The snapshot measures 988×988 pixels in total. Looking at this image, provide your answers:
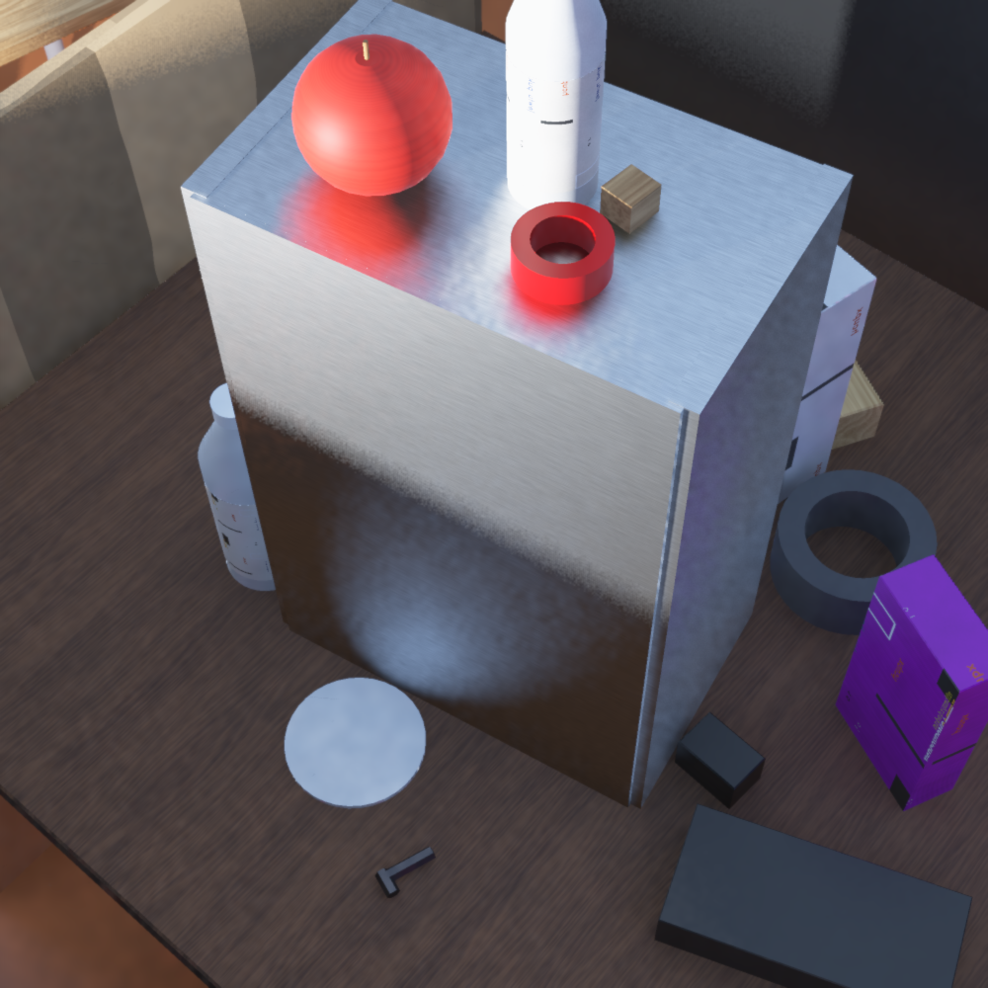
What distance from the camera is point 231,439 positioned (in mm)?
1102

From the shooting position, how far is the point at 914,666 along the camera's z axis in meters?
1.025

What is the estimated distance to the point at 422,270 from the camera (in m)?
0.813

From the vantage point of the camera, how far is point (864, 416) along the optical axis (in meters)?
1.273

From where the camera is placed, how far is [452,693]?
3.741ft

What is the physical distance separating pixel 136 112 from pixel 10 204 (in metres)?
0.128

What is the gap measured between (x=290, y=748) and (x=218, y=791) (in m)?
0.057

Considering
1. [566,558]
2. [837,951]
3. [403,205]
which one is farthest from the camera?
[837,951]

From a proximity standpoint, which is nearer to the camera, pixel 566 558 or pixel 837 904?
pixel 566 558

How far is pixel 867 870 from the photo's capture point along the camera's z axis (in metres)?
1.061

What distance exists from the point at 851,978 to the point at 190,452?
2.092 feet

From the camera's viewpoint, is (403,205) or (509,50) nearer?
(509,50)

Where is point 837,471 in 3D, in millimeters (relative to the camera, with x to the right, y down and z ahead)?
(256, -17, 1227)

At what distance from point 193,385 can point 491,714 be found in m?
0.402

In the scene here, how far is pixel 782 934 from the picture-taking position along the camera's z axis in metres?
1.038

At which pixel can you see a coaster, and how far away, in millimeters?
(355,743), 1154 millimeters

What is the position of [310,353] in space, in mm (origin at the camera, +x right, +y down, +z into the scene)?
(-100, -77, 896)

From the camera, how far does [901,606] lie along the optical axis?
39.90 inches
